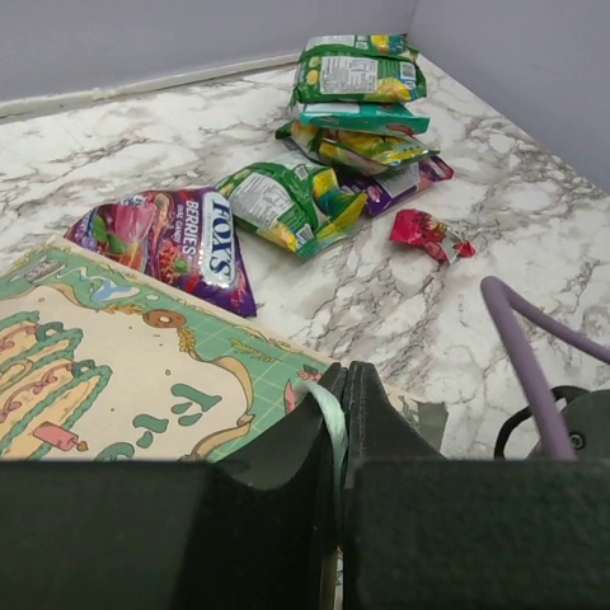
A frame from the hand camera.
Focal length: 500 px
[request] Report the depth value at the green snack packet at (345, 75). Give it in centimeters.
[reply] 51.9 centimeters
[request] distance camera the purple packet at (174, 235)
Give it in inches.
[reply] 16.2 inches
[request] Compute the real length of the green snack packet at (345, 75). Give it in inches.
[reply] 5.4 inches
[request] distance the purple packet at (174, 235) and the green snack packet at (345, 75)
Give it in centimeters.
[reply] 25.2 centimeters
